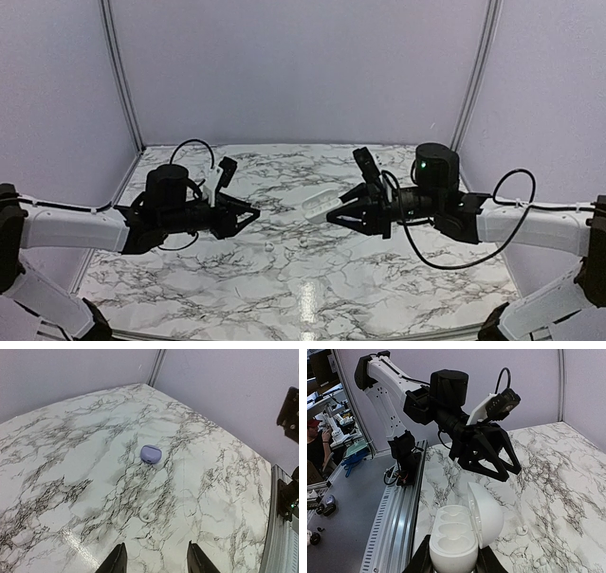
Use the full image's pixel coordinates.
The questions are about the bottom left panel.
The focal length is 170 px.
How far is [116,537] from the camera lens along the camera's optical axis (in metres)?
0.242

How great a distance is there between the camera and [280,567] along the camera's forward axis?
0.825 feet

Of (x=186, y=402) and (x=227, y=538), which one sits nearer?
(x=227, y=538)

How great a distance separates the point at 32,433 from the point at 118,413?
260mm

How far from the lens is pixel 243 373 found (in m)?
0.540

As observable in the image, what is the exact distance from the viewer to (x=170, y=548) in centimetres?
24.9

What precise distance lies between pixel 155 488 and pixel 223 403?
53.6cm

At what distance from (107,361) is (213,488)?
0.553m

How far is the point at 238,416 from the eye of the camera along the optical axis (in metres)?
0.634

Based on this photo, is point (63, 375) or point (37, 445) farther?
point (63, 375)

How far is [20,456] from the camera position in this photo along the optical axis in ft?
0.938

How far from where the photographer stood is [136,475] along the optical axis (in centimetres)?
34.4

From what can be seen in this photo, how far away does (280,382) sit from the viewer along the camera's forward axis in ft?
1.516

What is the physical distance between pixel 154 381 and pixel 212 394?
0.314m

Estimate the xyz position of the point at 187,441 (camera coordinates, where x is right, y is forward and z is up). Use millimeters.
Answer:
(113, 490, 59)

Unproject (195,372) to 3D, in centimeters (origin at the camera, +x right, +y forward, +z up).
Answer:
(20.3, 66.4, 40.2)

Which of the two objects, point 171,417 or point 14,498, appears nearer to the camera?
point 14,498

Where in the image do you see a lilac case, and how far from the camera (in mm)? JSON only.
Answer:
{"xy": [151, 453], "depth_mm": 375}
